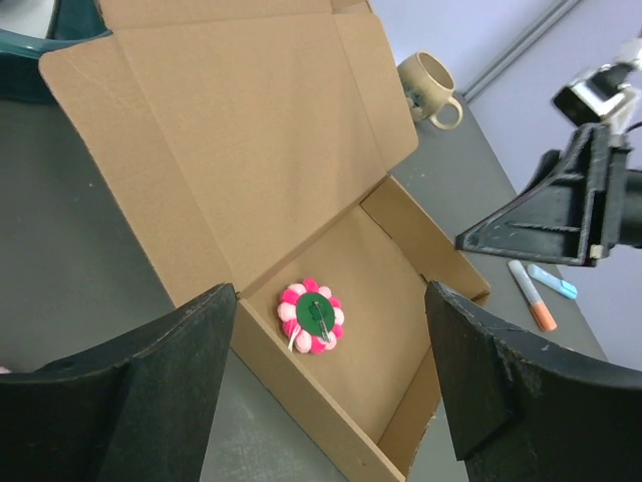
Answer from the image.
Prompt: Are the gripper and the box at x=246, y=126 aligned to within 1.4 inches? (yes/no)
Response: No

Prompt: What distance is the pink flower toy at x=311, y=313 from the robot's fingertips?
Response: 9 inches

